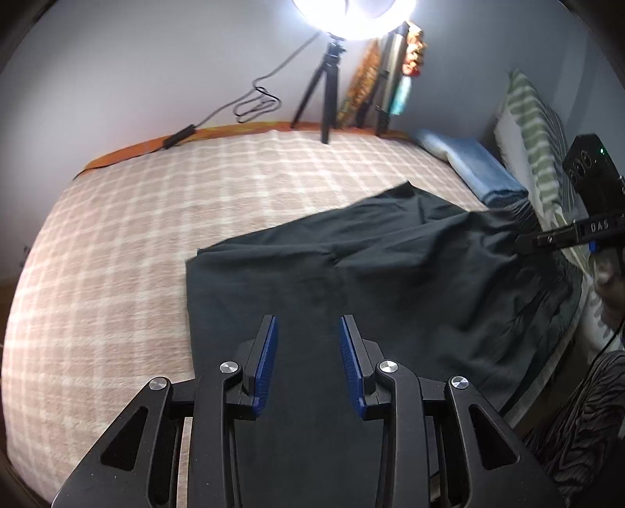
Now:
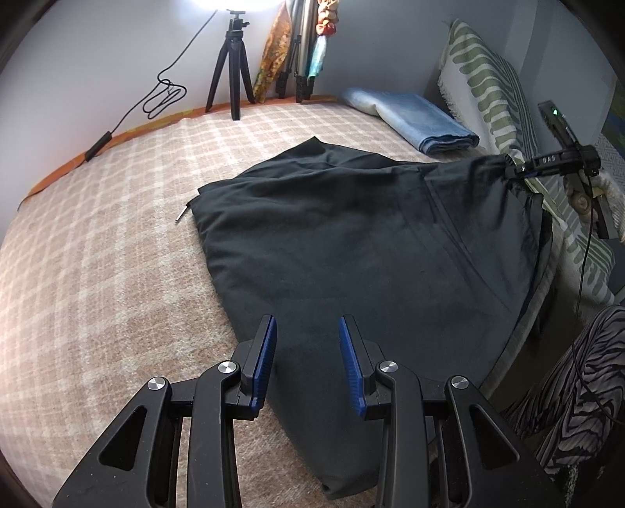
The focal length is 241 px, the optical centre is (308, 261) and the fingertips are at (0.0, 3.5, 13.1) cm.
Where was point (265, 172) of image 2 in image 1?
[371, 208]
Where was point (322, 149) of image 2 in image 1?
[412, 192]
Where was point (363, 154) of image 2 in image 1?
[444, 204]
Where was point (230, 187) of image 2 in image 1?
[345, 219]
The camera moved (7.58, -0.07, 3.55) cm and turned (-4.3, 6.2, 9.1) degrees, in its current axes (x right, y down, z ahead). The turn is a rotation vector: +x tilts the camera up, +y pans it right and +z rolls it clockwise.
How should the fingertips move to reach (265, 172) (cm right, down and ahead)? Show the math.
Same point in image 1: (371, 208)
Lens distortion: too large to triangulate
Estimated depth ≈ 22.6 cm
Right of the camera ≈ -4.3 cm
Down from the camera ≈ -8.8 cm
Offset = (right, down, depth) - fingertips = (-4.3, -8.8, 22.6) - (0.0, 3.5, 13.1) = (-4.3, -12.3, 9.5) cm
Between the fingers? no
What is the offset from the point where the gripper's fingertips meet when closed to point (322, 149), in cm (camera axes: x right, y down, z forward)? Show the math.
Same point in image 1: (412, 192)
Lens distortion: too large to triangulate
Estimated depth ≈ 26.2 cm
Right of the camera ≈ 1.6 cm
Down from the camera ≈ -13.1 cm
Offset = (right, down, depth) - fingertips = (1.6, -13.1, 26.2) - (0.0, 3.5, 13.1) = (1.6, -16.6, 13.1) cm
Between the fingers? no
